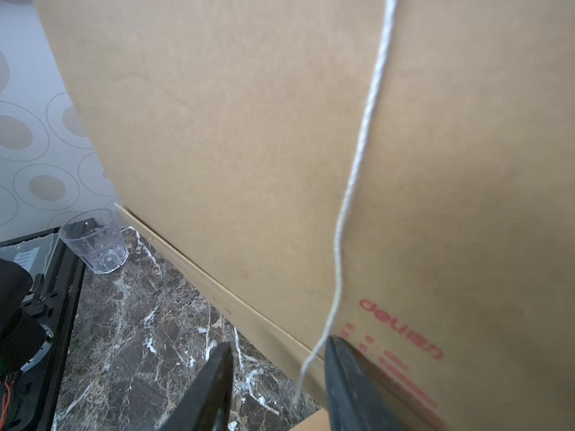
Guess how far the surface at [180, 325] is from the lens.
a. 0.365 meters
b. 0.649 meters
a.

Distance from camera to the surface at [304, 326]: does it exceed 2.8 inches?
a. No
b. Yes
b.

